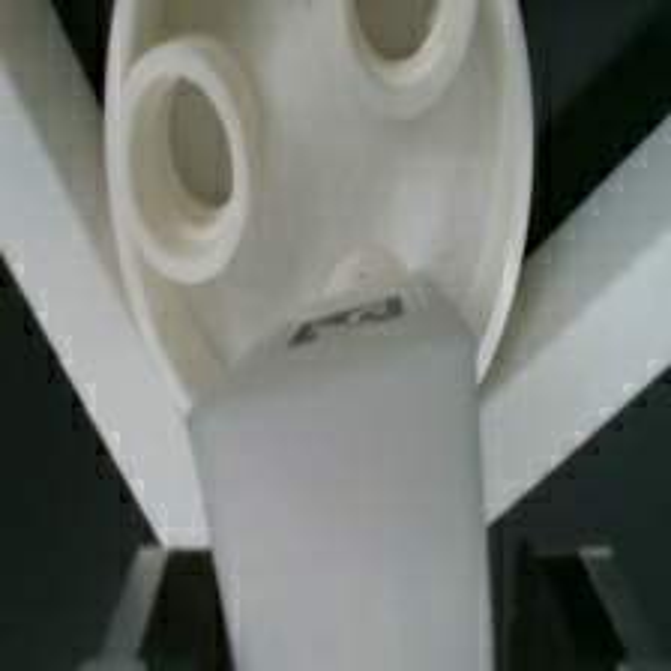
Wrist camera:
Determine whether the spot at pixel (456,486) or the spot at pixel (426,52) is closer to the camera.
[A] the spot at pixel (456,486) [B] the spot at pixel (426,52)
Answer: A
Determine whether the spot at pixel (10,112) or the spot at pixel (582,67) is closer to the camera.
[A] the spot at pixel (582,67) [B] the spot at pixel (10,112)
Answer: B
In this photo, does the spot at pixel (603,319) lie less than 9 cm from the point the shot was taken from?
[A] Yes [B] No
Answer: B
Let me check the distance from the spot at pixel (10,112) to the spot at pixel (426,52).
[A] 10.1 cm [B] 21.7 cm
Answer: A
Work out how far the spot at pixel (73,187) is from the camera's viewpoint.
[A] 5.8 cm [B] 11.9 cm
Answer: B
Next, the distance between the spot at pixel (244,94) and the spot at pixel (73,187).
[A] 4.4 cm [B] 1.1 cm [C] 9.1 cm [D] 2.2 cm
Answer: A
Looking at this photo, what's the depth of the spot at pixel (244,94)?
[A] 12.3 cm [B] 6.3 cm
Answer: A
